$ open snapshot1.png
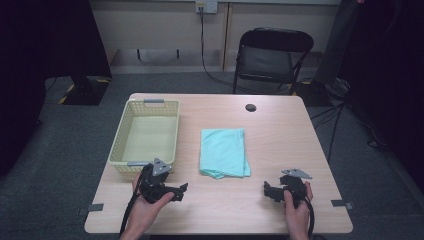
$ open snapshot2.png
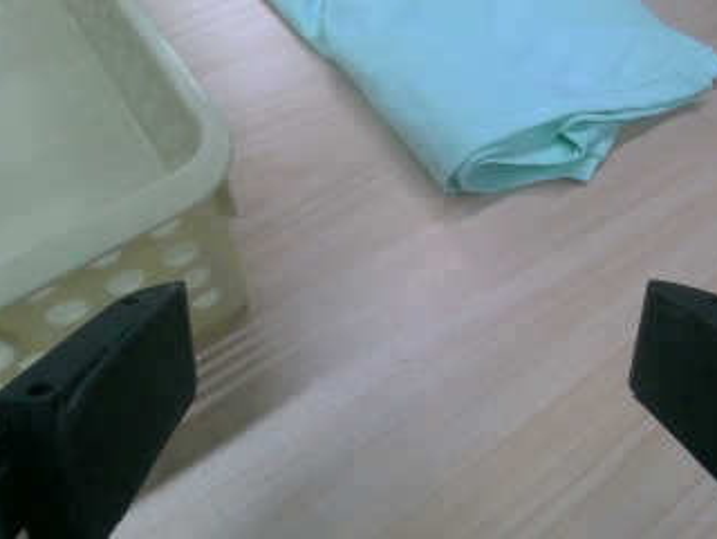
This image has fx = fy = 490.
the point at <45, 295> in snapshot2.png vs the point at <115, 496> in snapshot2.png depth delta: 0.040 m
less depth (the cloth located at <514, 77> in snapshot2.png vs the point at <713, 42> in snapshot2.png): The cloth located at <514, 77> in snapshot2.png
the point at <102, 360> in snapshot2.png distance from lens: 0.067 m
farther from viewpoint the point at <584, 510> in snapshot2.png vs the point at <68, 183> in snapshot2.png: The point at <68, 183> in snapshot2.png
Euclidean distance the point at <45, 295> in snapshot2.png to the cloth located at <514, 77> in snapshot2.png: 0.196 m
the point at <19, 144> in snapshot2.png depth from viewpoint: 0.213 m
